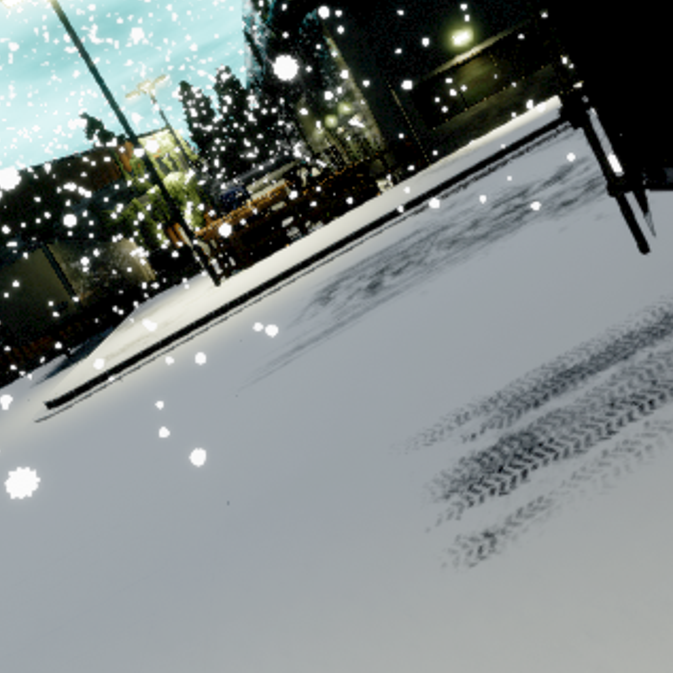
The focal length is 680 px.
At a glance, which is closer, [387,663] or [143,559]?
[387,663]

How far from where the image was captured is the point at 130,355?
15631 millimetres

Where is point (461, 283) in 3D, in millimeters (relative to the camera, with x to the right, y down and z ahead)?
(1514, -672, 8224)

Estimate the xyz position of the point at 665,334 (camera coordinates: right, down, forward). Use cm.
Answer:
(221, -3, 463)

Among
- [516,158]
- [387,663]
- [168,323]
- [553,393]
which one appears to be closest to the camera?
[387,663]

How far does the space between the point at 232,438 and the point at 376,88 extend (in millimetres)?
16482

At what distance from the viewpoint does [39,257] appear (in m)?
23.0

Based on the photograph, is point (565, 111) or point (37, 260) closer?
point (565, 111)

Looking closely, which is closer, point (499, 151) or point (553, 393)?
point (553, 393)

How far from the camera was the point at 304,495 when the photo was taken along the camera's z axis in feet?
17.1

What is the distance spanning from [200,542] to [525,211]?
6.88 metres

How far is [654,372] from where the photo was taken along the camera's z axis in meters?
4.26

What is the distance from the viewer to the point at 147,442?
9.04 m

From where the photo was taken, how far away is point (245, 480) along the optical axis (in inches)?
240

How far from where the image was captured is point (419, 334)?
7335mm

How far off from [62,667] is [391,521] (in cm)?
249

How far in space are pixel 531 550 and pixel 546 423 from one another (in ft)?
3.74

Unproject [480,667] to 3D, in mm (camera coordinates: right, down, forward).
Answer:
(592, 1346, 2960)

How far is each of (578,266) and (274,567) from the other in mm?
4120

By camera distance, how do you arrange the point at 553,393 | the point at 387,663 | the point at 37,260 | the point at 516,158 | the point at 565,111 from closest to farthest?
the point at 565,111 → the point at 387,663 → the point at 553,393 → the point at 516,158 → the point at 37,260

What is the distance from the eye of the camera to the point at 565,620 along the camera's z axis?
2.94 meters

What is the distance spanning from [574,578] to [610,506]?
469 mm

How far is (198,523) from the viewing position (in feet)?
19.0
